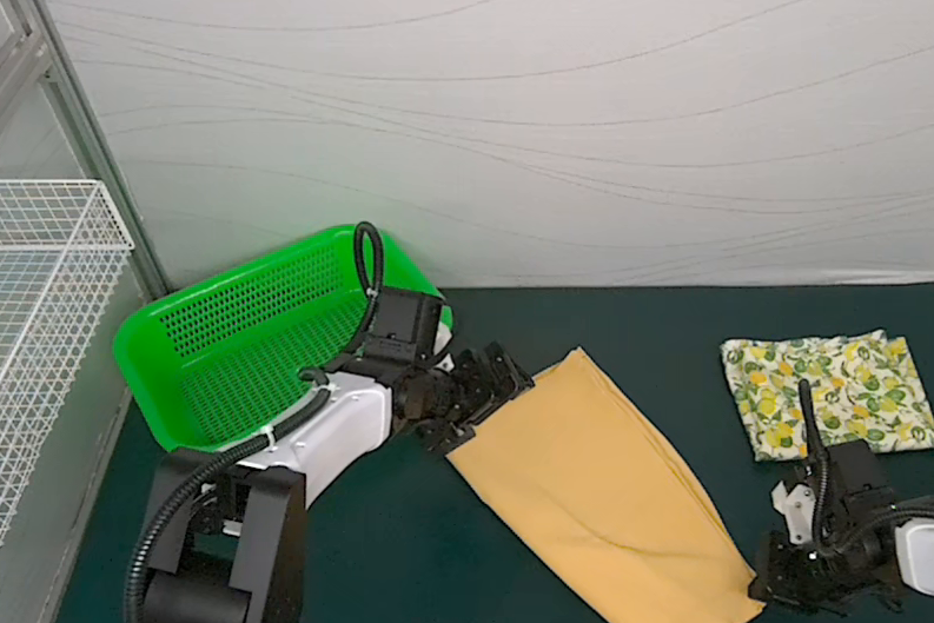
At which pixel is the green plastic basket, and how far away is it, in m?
(218, 363), 1.143 m
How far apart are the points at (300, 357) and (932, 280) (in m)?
0.92
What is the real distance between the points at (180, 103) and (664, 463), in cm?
72.3
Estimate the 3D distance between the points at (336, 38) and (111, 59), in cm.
26.5
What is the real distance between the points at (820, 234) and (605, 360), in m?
0.37
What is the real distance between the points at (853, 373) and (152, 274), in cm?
97.0
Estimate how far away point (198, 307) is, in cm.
111.9
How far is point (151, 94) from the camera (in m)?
1.02
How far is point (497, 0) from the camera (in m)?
0.94
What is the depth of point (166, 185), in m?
1.12
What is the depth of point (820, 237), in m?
1.23
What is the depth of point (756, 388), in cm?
109.4
